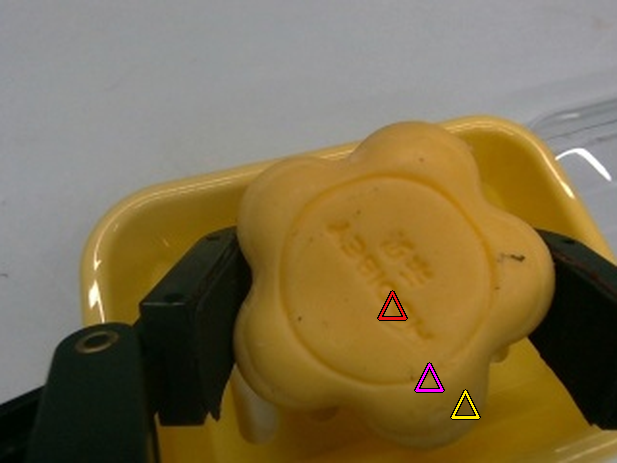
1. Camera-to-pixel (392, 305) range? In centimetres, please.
7.1
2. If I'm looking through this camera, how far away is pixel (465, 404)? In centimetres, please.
6.8
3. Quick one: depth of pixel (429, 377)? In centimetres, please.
6.7
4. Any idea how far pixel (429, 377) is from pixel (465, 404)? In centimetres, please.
0.8
